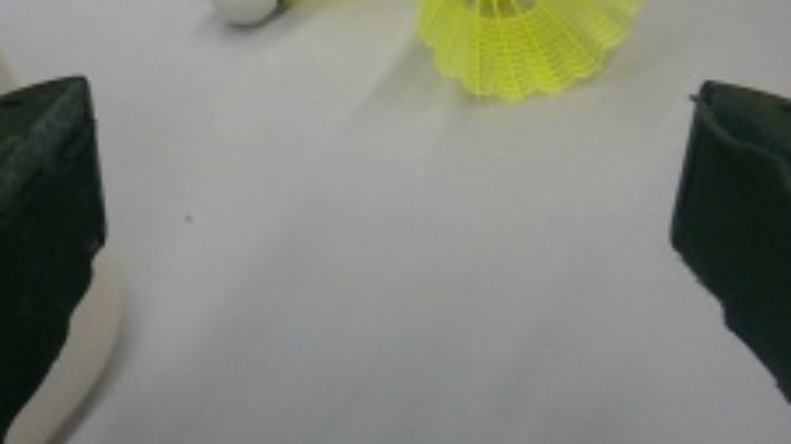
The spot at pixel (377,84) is zero centimetres above the tabletop.
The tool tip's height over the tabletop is seven centimetres.
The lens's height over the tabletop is fifteen centimetres.
